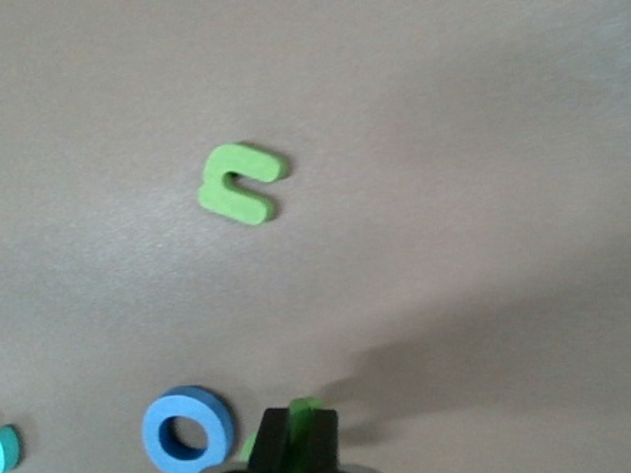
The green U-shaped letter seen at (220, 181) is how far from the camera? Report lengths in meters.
0.179 m
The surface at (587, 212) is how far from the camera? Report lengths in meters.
0.164 m
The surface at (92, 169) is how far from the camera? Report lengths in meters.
0.196 m
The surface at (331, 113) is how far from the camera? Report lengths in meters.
0.176 m
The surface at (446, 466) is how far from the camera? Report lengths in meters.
0.184 m
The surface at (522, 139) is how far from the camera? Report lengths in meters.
0.165 m
